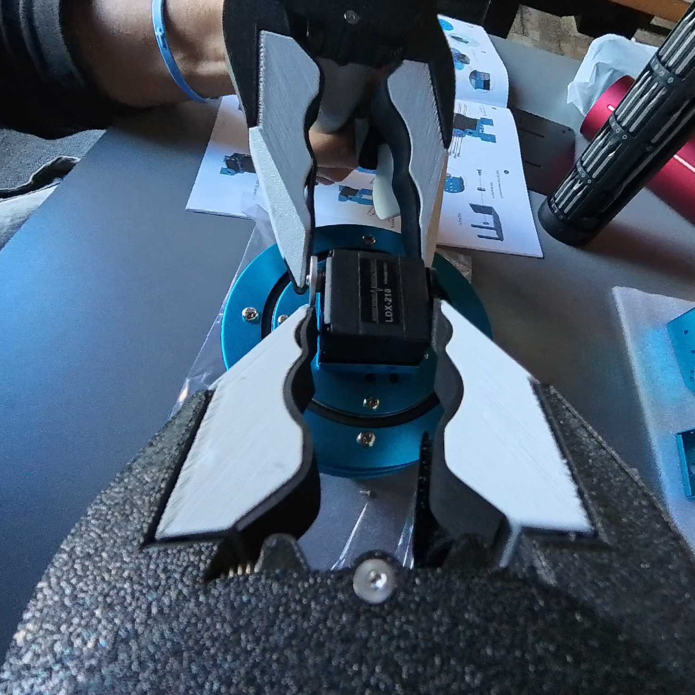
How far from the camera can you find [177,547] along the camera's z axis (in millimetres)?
63

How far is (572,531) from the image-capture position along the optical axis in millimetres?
58

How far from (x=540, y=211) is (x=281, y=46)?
26.4 centimetres

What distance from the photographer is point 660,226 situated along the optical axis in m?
0.335

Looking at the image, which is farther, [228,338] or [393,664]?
[228,338]

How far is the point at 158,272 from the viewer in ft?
0.839

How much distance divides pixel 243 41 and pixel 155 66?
0.581ft

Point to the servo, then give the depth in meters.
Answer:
[373, 306], 0.138 meters

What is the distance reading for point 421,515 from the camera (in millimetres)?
180

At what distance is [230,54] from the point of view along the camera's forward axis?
0.476ft

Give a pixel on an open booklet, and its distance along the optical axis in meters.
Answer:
[487, 172], 0.340 meters

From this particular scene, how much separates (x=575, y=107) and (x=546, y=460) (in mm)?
523

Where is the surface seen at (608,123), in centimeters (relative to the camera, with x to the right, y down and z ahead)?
(19.1, -16.4, 25.1)

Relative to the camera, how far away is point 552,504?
6.2cm

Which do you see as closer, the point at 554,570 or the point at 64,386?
the point at 554,570

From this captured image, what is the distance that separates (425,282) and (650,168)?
0.233 meters

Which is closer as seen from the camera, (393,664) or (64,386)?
(393,664)

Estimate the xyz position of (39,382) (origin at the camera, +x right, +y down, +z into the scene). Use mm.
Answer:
(-164, 19, 216)

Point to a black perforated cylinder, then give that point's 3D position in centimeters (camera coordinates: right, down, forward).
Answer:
[669,95], at (19.9, -15.6, 20.8)

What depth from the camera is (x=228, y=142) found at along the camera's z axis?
1.046 ft
